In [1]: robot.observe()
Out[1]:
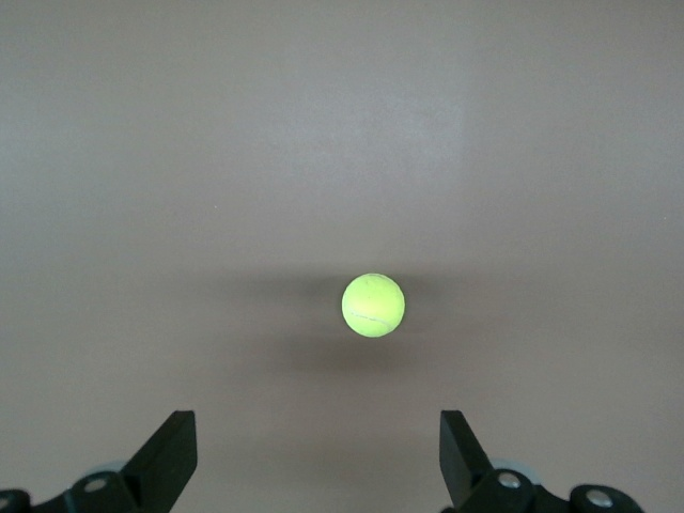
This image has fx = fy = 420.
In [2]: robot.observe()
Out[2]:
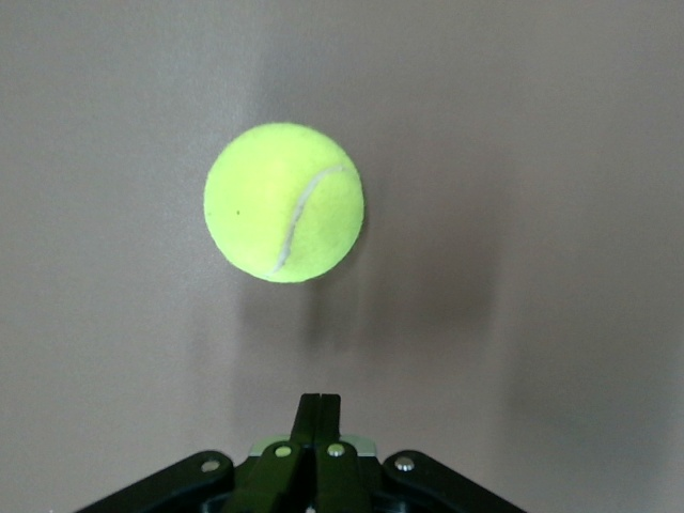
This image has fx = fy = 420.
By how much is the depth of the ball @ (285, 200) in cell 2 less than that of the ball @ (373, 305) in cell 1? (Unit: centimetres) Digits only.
25.9

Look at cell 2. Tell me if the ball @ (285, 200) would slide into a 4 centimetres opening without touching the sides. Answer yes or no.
no

